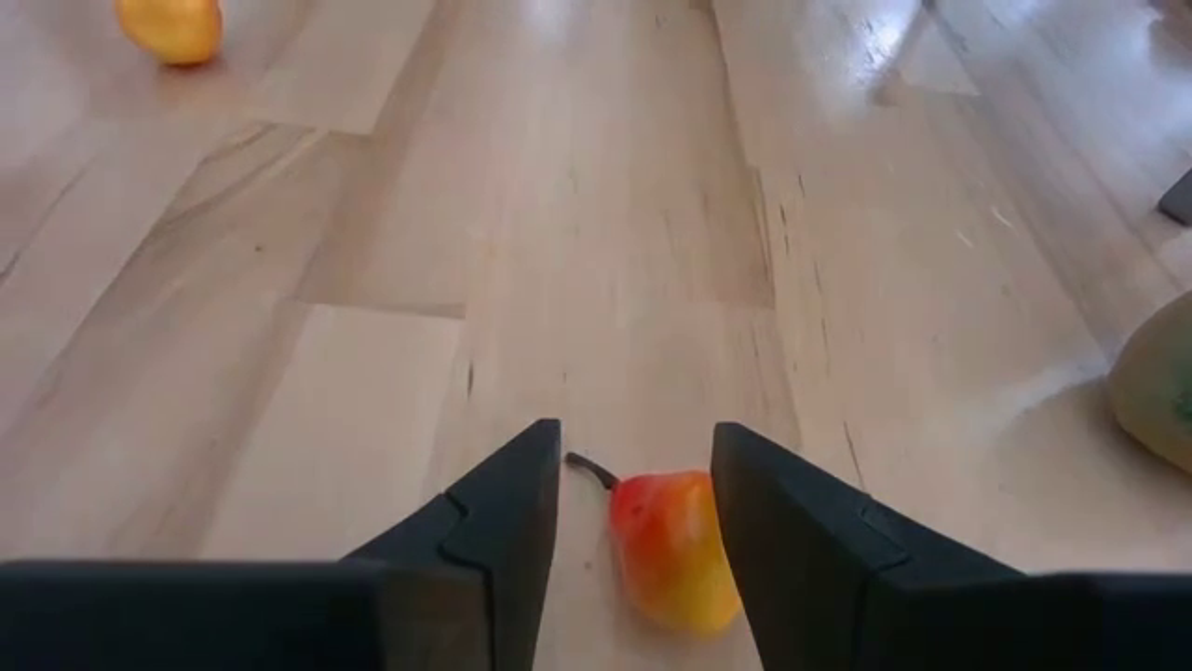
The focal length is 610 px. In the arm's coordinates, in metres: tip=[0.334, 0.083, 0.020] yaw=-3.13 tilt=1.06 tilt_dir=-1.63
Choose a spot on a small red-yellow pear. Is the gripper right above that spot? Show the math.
Small red-yellow pear: at (665, 541)
Where the gripper would land: (630, 492)
Error right in the picture ≈ 0.005 m
Error up in the picture ≈ -0.012 m
Picture right, in the arm's axes = (cos(yaw), sin(yaw)) = (cos(-3.13), sin(-3.13)) = (-1.000, -0.012)
Picture up, in the arm's axes = (-sin(yaw), cos(yaw)) = (0.012, -1.000)
Move = error right * picture right + error up * picture up = 0.005 * (-1.000, -0.012) + (-0.012) * (0.012, -1.000) = (-0.005, 0.012) m
New position = tip + move = (0.334, 0.083) + (-0.005, 0.012) = (0.329, 0.095) m
Distance to move = sqrt((-0.005)^2 + 0.012^2) = 0.013 m
Lined up (within 0.02 m)? 0.013 < 0.02, so yes
